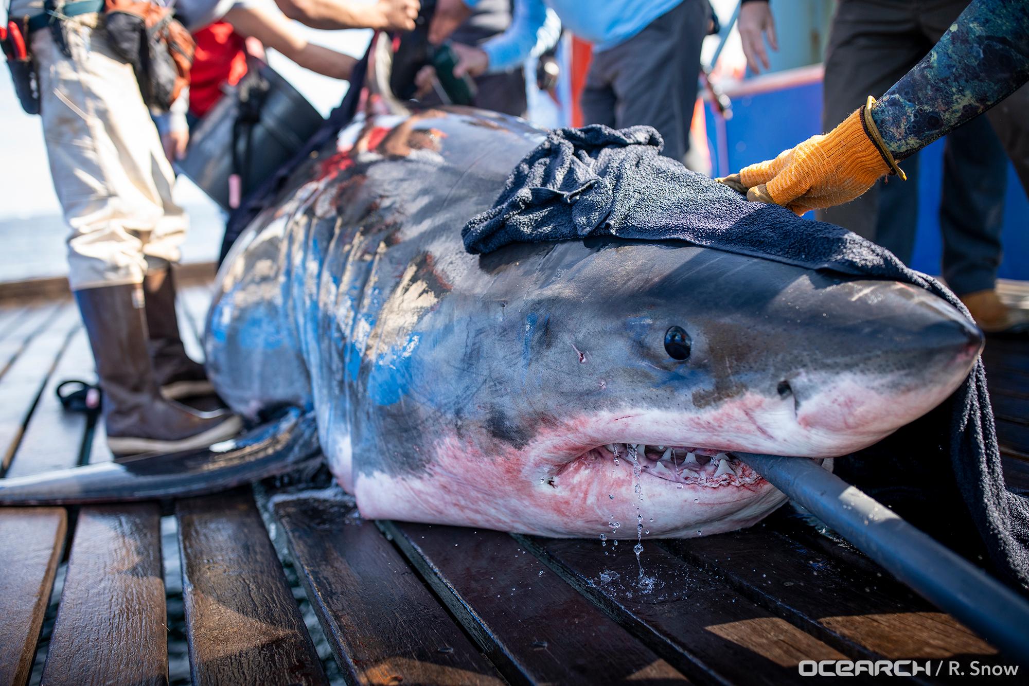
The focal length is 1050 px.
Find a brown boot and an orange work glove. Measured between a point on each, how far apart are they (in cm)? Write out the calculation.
Brown boot: at (139, 381), depth ≈ 194.1 cm
Orange work glove: at (821, 166), depth ≈ 132.6 cm
Offset across the image ≈ 111.8 cm
Depth offset = 194.1 - 132.6 = 61.5 cm
Distance = √(offset across the image² + depth offset²) = √(111.8² + 61.5²) = 127.6 cm
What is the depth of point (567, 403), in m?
1.213
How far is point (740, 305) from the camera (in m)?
1.116
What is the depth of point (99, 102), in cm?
186.2
